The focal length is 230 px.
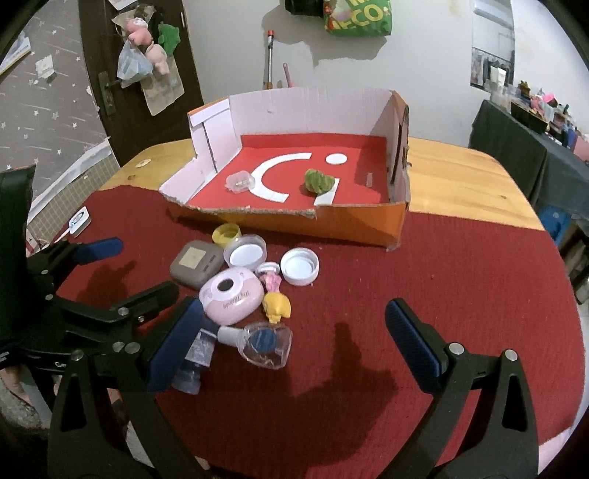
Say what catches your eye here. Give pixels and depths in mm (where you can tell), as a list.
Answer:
- dark door [136,101]: 894 mm
- round wooden table [460,181]: 278 mm
- small clear case [240,181]
- open cardboard box [349,225]: 185 mm

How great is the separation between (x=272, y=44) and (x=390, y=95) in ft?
3.803

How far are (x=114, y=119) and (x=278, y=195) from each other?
119.5 cm

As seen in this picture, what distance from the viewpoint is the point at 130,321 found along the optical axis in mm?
97

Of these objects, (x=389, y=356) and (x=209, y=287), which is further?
(x=209, y=287)

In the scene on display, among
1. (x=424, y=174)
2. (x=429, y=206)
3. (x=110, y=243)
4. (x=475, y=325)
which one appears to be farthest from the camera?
(x=424, y=174)

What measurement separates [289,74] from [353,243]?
4.014 ft

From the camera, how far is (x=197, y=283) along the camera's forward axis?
184 mm

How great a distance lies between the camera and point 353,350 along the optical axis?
0.467 ft

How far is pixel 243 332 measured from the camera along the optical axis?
0.492 feet

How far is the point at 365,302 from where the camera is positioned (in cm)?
16.8

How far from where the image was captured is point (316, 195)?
26.9 cm

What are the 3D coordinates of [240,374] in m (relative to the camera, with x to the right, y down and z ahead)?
(-0.037, 0.100, 0.138)

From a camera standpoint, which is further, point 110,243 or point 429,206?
point 429,206

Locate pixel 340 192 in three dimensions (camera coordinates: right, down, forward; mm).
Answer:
(57, -50, 264)

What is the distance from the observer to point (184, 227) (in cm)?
26.3

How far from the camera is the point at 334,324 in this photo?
15.9 cm

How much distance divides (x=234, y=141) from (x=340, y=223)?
0.296m
